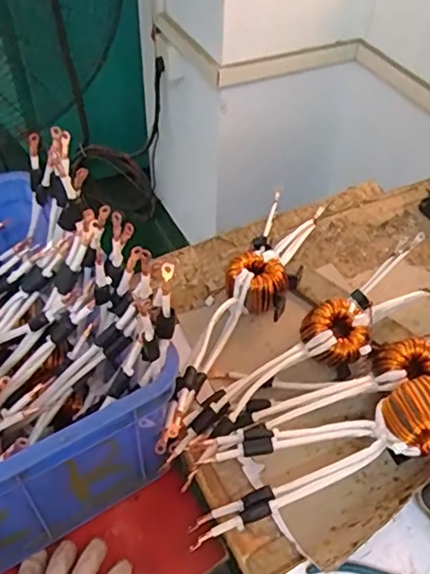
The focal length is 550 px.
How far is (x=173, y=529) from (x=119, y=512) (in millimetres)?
69

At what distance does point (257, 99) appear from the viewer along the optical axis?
1354mm

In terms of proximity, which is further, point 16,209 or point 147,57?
point 147,57

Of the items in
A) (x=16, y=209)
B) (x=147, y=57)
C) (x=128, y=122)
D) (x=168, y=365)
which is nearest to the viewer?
(x=168, y=365)

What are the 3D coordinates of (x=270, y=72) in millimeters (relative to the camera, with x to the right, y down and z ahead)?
(132, -503, 1303)

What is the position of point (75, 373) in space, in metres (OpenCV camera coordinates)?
(-0.155, 0.098, 0.618)

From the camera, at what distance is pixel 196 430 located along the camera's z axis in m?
0.639

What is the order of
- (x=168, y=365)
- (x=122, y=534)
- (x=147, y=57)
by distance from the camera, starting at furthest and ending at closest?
(x=147, y=57) > (x=122, y=534) > (x=168, y=365)

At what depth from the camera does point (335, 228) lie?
924 mm

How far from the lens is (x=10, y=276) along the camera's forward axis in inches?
27.47

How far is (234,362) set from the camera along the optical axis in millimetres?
754

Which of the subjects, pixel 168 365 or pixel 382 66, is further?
pixel 382 66

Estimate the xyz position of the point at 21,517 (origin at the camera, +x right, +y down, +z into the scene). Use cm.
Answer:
(-20.3, 24.4, 58.0)

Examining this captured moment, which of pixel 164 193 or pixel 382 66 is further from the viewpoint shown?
pixel 164 193

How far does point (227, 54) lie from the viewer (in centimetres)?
125.3

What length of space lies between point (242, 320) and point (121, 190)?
147.9 centimetres

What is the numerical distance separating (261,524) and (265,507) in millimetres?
60

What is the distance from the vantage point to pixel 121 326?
0.596 meters

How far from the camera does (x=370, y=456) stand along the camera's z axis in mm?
576

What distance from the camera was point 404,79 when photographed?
1.304 m

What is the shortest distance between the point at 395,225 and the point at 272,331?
1.089 ft

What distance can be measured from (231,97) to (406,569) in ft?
3.603

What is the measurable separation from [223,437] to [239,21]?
0.983 meters
